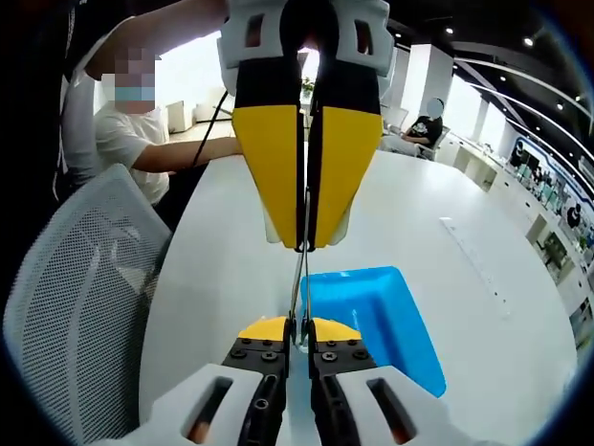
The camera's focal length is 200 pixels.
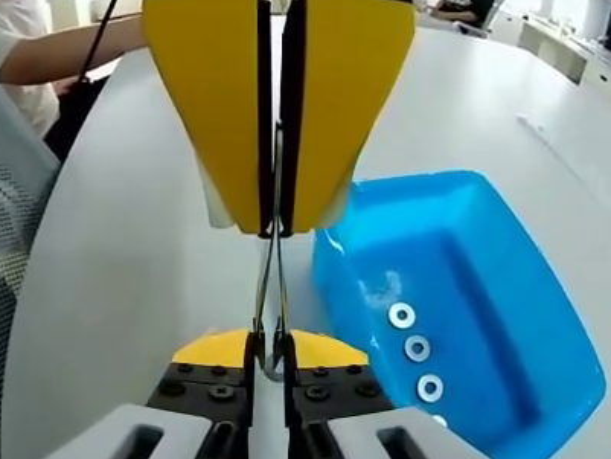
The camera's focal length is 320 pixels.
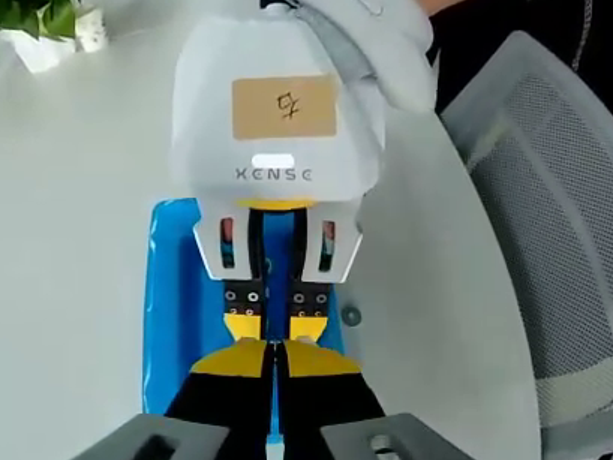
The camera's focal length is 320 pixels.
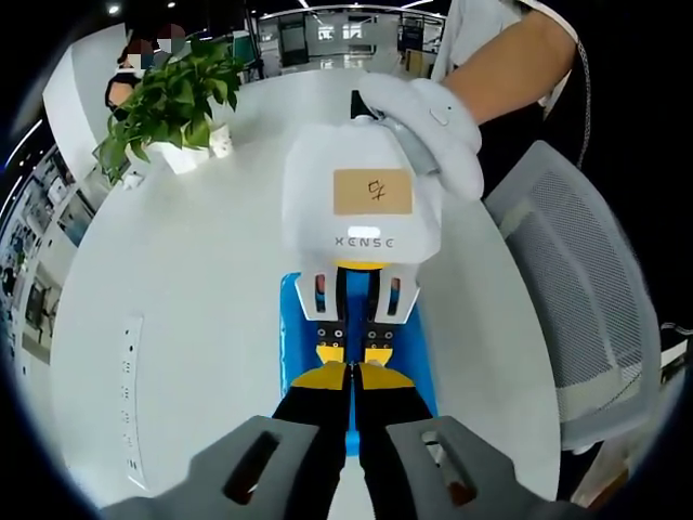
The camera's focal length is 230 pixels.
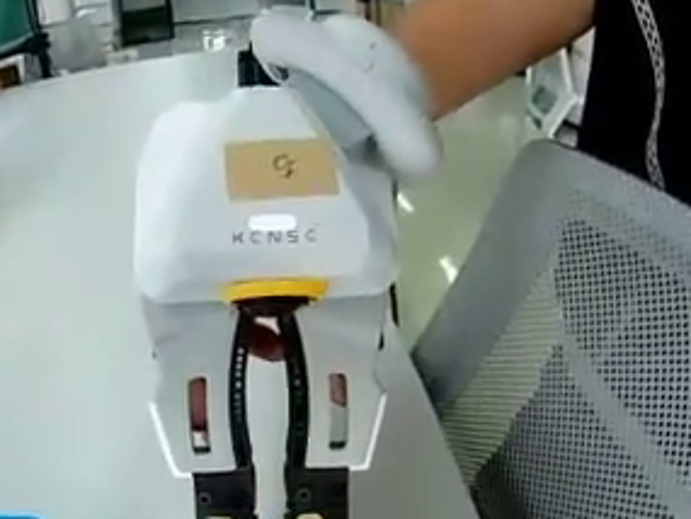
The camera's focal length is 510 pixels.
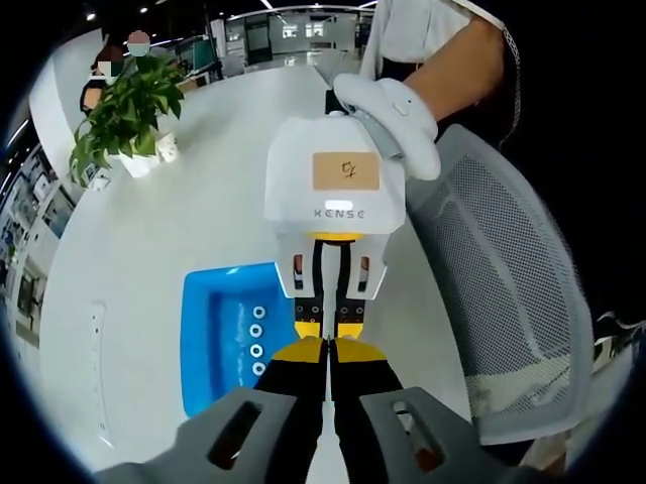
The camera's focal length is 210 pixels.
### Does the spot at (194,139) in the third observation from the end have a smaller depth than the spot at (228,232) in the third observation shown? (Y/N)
N

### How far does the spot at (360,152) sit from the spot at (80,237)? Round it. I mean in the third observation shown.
0.3 m

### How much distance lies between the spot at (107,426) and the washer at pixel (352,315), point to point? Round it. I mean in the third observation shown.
0.2 m

